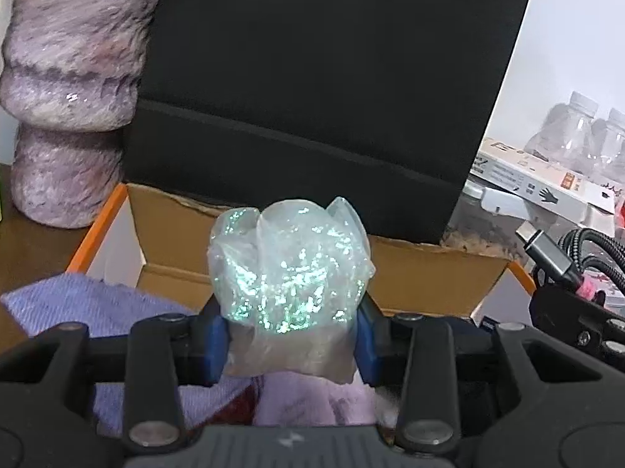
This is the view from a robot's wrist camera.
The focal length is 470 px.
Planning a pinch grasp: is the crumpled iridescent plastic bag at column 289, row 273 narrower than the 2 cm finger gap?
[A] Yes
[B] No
B
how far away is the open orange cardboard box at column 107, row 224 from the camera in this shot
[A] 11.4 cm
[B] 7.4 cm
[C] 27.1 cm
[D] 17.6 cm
C
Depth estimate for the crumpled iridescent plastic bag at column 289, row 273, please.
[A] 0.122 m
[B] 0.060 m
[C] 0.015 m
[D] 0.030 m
A
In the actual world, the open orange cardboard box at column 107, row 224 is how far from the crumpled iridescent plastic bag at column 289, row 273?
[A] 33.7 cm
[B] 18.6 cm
B
